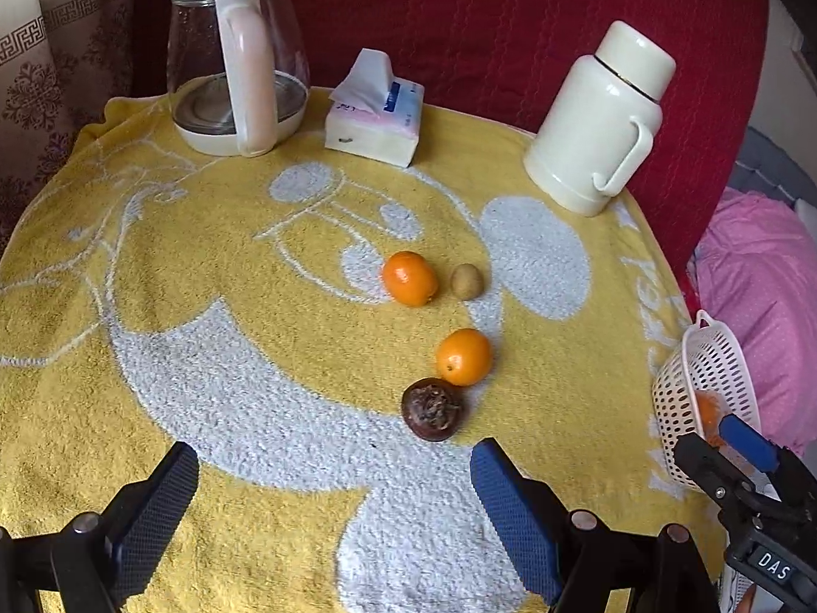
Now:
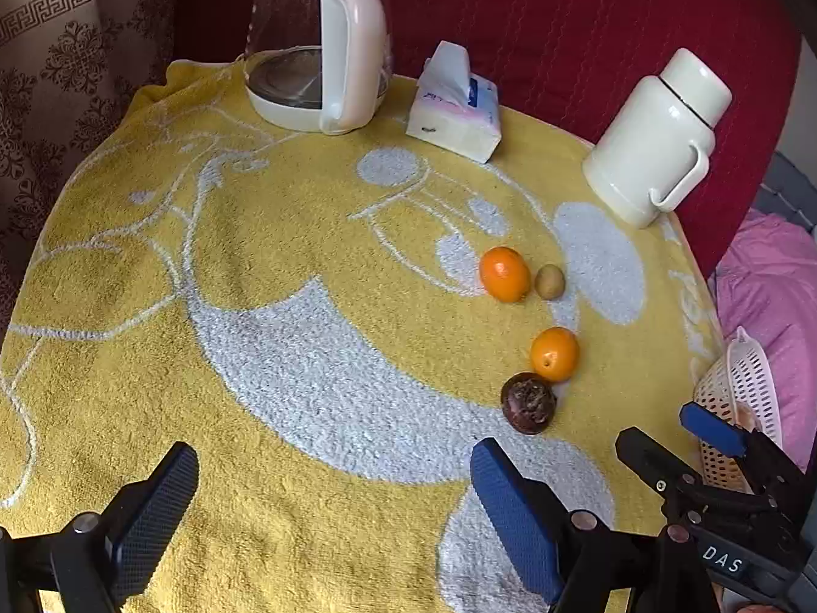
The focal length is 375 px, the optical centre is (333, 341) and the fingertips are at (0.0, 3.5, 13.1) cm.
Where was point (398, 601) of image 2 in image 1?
[295, 604]
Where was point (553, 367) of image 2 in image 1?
[459, 371]
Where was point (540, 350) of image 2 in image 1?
[444, 354]
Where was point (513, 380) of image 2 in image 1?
[413, 387]
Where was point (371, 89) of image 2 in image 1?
[268, 110]
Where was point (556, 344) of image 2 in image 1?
[461, 347]
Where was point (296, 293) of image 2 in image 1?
[202, 314]
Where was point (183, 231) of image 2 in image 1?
[108, 264]
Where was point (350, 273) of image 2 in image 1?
[252, 291]
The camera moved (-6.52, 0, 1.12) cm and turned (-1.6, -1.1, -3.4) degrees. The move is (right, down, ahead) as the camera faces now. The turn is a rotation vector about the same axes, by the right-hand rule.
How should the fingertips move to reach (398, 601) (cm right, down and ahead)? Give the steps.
Same point in image 1: (295, 604)
Lens distortion: too large to triangulate
Estimated depth ≈ 17.6 cm
Right of the camera ≈ 3.7 cm
Down from the camera ≈ 15.0 cm
Offset = (right, down, depth) − fingertips = (3.7, 15.0, 17.6) − (0.0, 3.5, 13.1) = (3.7, 11.5, 4.5) cm
Would closing now pinch that exact spot? no
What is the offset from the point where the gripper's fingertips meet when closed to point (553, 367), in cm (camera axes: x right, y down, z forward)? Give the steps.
Same point in image 1: (459, 371)
Lens distortion: too large to triangulate
Estimated depth ≈ 22.3 cm
Right of the camera ≈ 14.9 cm
Down from the camera ≈ 1.8 cm
Offset = (right, down, depth) − fingertips = (14.9, 1.8, 22.3) − (0.0, 3.5, 13.1) = (14.9, -1.7, 9.2) cm
Would closing now pinch that exact spot? no
